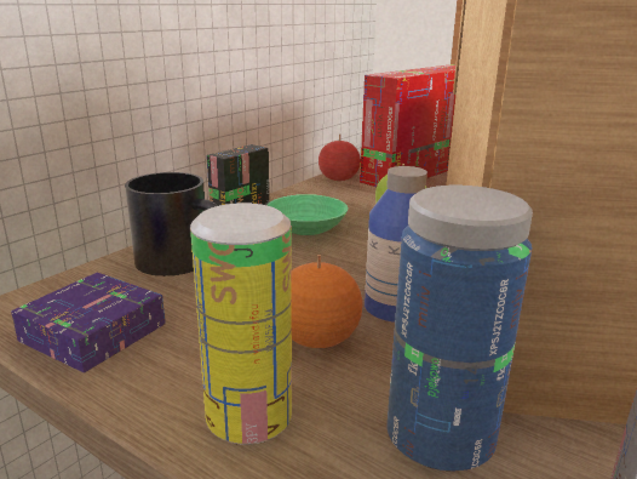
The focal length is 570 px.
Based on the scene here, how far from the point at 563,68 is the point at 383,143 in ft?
1.64

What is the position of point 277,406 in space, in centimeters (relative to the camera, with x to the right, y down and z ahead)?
(-2.3, 9.6, 32.7)

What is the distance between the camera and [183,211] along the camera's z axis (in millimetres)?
521

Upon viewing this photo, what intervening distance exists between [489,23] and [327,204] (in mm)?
372

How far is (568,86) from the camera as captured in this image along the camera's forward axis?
288mm

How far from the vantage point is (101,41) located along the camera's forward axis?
29.30 inches

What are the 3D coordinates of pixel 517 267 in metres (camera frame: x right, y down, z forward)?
(0.093, 0.013, 0.270)

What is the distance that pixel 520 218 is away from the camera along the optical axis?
26.5 centimetres

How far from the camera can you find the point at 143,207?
0.51m

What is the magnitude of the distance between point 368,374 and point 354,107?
96.7 centimetres

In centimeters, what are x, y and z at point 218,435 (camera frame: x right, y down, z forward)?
(-5.8, 11.5, 33.1)

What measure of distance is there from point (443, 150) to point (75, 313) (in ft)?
2.00

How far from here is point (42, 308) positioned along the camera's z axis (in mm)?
421

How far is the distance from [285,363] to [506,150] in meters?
0.17

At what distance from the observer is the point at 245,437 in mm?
325

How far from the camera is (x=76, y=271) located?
21.45 inches

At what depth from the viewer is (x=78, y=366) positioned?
15.51 inches
